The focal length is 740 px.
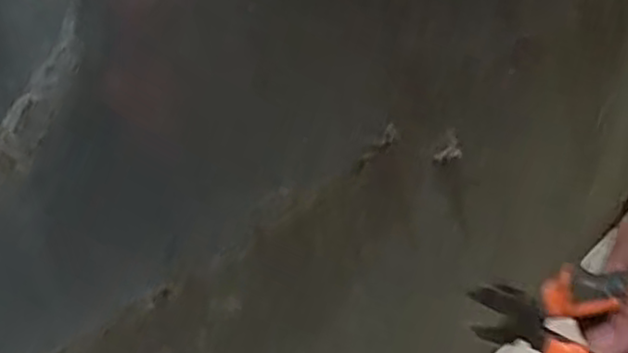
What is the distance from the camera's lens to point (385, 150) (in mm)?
457

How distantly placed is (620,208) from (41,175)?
779mm

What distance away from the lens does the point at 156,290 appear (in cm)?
36.6

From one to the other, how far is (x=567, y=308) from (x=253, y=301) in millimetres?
178

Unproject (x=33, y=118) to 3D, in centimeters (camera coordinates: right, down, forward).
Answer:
(-10.1, -2.1, 28.6)

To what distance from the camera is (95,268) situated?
1.110ft

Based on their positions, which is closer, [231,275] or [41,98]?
[41,98]

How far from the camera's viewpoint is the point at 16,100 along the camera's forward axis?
0.918 ft

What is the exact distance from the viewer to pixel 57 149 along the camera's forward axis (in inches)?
11.78

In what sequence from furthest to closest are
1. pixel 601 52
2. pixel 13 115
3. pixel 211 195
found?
pixel 601 52
pixel 211 195
pixel 13 115

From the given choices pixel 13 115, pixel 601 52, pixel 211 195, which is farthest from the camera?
pixel 601 52

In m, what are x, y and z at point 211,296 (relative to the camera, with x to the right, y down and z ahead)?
(-0.053, 0.063, 0.394)

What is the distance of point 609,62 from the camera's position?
74.0cm

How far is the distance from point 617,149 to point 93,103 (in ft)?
2.337

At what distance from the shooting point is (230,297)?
1.334 ft

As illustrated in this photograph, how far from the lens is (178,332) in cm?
38.6

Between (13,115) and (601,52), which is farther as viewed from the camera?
(601,52)

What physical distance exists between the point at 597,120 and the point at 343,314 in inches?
18.09

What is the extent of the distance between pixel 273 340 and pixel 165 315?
9.3 centimetres

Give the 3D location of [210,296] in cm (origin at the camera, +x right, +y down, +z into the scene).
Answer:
(-5.3, 6.3, 39.3)

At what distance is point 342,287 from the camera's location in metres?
0.488
